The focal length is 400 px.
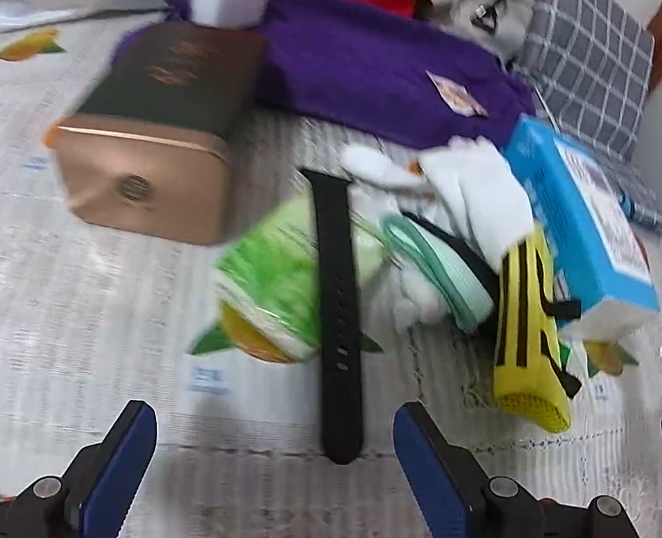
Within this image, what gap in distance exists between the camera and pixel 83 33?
0.271m

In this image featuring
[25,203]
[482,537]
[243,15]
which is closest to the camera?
[482,537]

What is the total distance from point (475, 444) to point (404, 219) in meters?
0.117

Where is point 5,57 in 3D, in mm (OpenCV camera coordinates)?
(-282, -206, 231)

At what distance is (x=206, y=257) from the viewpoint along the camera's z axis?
18.6 cm

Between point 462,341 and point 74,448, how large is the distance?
0.192m

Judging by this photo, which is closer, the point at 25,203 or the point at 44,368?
the point at 44,368

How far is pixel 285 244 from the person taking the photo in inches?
6.59

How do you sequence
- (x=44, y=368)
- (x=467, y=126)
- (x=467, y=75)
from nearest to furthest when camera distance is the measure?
(x=44, y=368) → (x=467, y=126) → (x=467, y=75)

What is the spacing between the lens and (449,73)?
39.4cm

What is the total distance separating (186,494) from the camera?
0.411 feet

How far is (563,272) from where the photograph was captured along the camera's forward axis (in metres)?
0.224

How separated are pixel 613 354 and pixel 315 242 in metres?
0.250

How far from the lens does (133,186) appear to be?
0.154 m

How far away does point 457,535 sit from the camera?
66 mm

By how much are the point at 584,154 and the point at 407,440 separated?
290 mm

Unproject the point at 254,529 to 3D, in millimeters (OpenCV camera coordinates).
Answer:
(-26, 99, 126)

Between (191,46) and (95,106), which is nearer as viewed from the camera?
(95,106)

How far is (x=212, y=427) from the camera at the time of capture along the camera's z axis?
0.468 feet

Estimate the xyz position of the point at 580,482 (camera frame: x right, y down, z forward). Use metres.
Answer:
(0.157, 0.121, 0.179)

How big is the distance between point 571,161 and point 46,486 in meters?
0.335

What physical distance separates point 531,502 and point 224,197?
155mm

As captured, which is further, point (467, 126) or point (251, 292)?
point (467, 126)
